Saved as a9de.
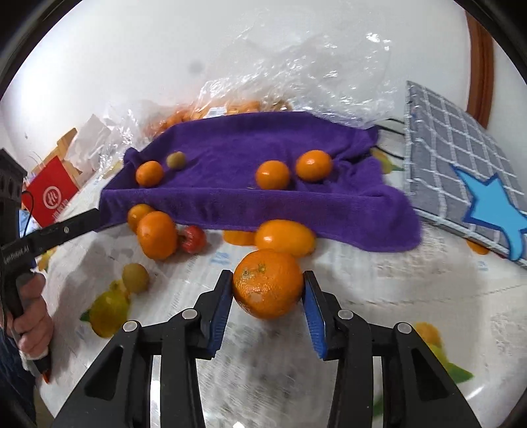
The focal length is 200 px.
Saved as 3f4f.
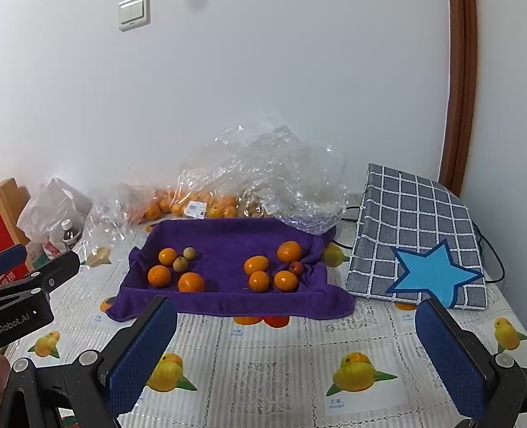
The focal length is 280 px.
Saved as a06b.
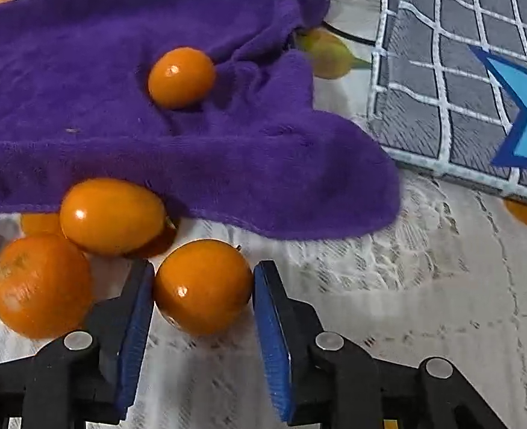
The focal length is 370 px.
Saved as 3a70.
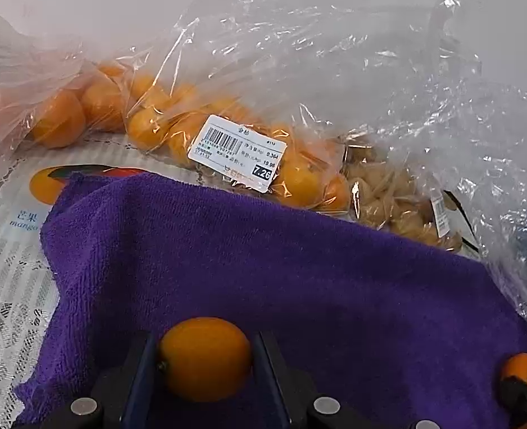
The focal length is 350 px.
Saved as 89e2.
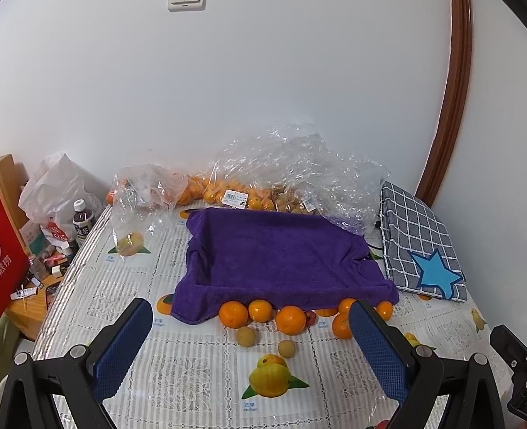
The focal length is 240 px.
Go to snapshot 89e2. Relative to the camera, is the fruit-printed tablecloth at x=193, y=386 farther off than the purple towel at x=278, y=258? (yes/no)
No
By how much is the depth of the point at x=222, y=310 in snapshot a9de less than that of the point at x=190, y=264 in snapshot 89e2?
26.7 centimetres
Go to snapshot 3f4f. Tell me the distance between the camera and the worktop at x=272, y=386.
Roughly 29.3 centimetres
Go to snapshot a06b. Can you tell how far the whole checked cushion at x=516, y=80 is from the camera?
Roughly 19.1 centimetres
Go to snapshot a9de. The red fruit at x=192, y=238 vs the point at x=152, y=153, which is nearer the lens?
The red fruit at x=192, y=238
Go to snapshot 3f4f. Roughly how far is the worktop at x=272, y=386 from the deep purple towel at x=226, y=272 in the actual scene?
Roughly 22.4 centimetres
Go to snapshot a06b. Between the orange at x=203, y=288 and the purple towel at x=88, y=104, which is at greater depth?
The purple towel
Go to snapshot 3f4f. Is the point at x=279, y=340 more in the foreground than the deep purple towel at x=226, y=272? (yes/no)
Yes
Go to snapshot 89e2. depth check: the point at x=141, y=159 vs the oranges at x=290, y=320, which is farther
The point at x=141, y=159
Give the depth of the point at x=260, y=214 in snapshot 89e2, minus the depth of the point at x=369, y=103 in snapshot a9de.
26.5 centimetres
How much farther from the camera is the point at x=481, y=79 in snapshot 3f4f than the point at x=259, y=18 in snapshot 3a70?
22.2 centimetres
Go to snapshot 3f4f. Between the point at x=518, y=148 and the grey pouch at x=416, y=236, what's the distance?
Roughly 29.4 centimetres
